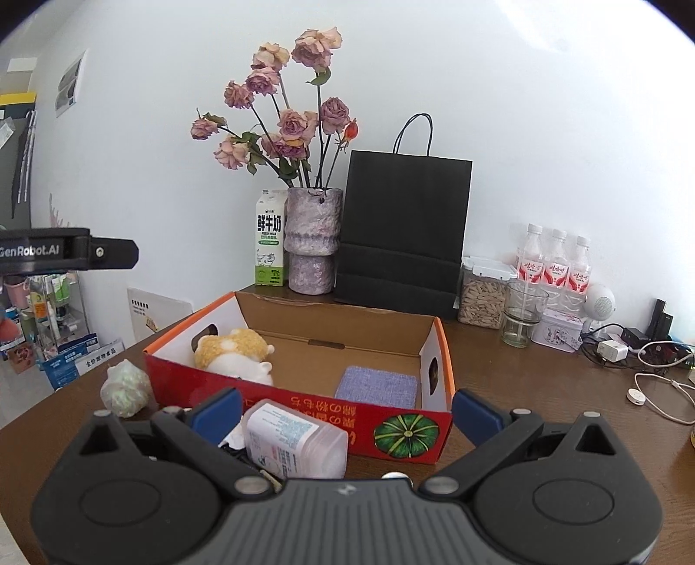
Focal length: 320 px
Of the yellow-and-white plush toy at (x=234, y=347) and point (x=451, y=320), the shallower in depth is the yellow-and-white plush toy at (x=234, y=347).
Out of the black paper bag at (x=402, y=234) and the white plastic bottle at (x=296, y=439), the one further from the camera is the black paper bag.
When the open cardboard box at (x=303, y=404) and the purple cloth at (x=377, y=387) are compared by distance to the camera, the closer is the open cardboard box.
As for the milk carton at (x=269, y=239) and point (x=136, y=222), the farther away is point (x=136, y=222).
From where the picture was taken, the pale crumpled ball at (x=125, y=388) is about 11.2 inches away.
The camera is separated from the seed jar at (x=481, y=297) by 24.4 inches.
